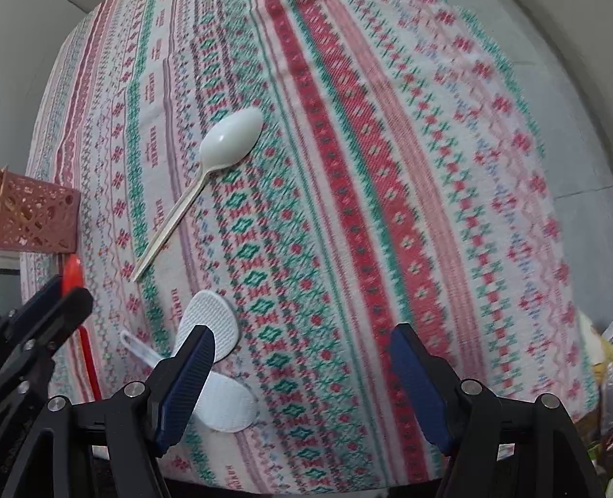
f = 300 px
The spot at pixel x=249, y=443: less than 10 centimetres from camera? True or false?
false
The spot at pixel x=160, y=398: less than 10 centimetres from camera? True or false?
true
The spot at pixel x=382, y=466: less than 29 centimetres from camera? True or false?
true
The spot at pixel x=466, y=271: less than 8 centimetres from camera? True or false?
false
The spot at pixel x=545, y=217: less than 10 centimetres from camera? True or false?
false
